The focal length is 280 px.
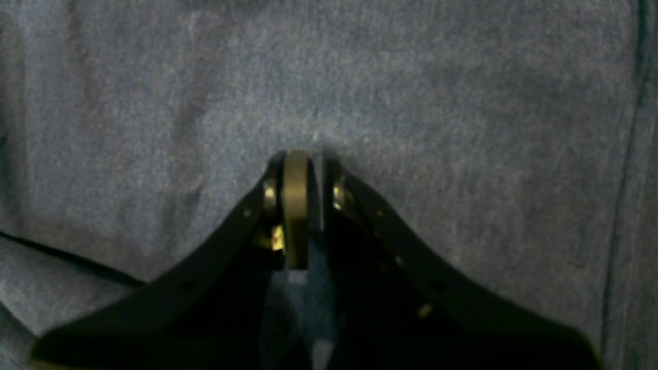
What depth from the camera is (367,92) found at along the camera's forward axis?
134mm

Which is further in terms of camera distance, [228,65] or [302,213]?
[228,65]

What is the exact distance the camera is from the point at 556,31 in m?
0.120

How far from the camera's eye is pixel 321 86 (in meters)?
0.138

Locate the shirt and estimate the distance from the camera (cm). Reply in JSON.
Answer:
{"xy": [412, 92], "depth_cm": 13.1}

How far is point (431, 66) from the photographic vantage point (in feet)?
0.425

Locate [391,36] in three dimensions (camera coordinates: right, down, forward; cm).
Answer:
(3.0, -7.0, 13.2)

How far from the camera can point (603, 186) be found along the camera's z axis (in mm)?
118

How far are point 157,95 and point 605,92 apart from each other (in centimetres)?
21.2

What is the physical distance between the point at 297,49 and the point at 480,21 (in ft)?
0.279

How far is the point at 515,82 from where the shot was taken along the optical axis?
0.124 m

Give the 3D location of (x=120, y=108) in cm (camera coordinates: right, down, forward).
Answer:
(-11.7, -4.3, 15.7)

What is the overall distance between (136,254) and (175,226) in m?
0.029

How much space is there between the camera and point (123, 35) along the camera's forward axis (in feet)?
0.507

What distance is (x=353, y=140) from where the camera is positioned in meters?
0.134

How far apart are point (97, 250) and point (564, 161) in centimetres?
24.4
